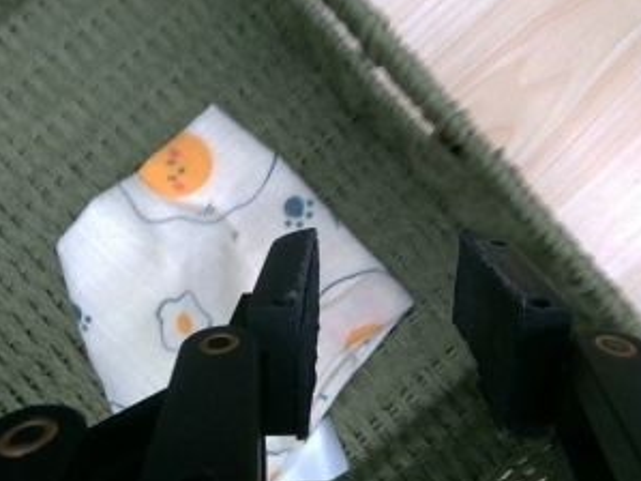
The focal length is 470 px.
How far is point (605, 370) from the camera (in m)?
0.063
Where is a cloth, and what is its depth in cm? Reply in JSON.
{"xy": [161, 250], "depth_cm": 21.5}
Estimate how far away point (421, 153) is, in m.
0.184
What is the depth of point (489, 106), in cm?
24.5
